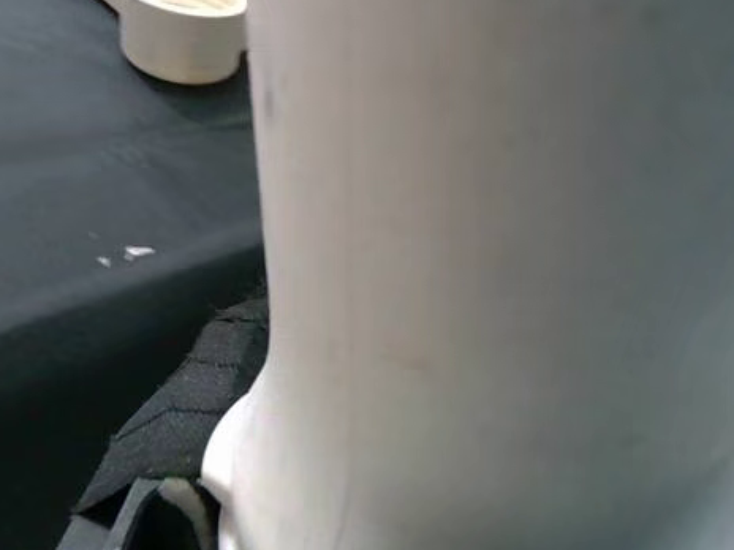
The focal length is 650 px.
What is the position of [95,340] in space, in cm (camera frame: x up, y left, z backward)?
(-2.1, 8.6, -20.9)

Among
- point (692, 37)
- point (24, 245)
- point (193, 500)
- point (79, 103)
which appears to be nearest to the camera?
point (692, 37)

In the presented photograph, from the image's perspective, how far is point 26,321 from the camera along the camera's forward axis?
20.2 cm

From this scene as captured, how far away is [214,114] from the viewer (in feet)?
0.977

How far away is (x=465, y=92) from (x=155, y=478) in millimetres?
47

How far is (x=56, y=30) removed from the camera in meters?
0.316

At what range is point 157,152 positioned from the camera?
270 millimetres

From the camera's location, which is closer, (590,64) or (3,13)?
(590,64)

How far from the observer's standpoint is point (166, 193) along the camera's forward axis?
0.834 ft

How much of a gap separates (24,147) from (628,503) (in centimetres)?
26.2

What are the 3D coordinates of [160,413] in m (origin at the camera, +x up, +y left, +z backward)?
(-0.014, 0.022, -0.069)

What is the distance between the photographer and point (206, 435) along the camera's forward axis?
0.067 meters

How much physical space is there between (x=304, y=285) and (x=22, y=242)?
202 mm

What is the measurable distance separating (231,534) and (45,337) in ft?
0.529

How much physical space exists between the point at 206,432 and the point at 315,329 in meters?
0.020

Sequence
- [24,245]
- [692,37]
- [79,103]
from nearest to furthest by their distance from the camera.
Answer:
1. [692,37]
2. [24,245]
3. [79,103]

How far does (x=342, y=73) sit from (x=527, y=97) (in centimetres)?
1.3

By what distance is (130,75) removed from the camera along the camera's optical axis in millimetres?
305

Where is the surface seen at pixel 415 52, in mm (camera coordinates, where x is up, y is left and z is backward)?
(14, -3, -40)

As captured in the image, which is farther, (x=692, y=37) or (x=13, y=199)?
(x=13, y=199)

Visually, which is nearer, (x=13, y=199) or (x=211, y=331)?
(x=211, y=331)

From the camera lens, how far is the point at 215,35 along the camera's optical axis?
11.72 inches

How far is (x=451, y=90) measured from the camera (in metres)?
0.041
